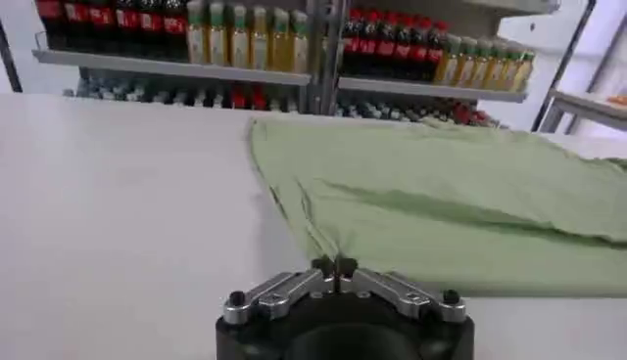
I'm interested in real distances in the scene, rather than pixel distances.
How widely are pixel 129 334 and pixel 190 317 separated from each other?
30 millimetres

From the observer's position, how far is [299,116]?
54.5cm

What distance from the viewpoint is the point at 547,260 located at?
277 mm

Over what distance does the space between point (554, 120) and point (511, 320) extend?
1417 mm

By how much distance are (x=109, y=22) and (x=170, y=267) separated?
1145 millimetres

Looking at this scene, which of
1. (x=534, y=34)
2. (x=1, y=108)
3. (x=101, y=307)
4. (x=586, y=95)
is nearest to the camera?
(x=101, y=307)

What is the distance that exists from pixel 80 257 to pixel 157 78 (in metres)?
1.314

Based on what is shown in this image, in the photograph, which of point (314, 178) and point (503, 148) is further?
point (503, 148)

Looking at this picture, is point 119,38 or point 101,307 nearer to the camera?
point 101,307

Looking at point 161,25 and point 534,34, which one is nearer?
point 161,25

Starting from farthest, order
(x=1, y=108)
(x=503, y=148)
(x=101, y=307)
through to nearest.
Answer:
1. (x=503, y=148)
2. (x=1, y=108)
3. (x=101, y=307)

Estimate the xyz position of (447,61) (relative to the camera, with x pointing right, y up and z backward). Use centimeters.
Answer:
(53.6, 49.9, -130.0)

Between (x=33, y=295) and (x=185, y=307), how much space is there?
0.276 ft

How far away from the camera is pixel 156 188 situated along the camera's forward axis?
0.966 ft

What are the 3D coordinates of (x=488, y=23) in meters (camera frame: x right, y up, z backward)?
(0.875, 0.808, -1.614)

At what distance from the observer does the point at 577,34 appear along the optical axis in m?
1.250

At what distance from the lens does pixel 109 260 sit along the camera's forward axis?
0.211m

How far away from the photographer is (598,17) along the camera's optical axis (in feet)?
6.688

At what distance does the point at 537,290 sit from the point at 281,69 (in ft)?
3.703

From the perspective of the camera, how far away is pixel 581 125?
2.302 metres

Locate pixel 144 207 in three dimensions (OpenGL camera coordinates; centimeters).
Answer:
(-14.1, -2.0, -26.7)

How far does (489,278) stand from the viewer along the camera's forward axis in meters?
0.241

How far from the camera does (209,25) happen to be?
110.4 centimetres
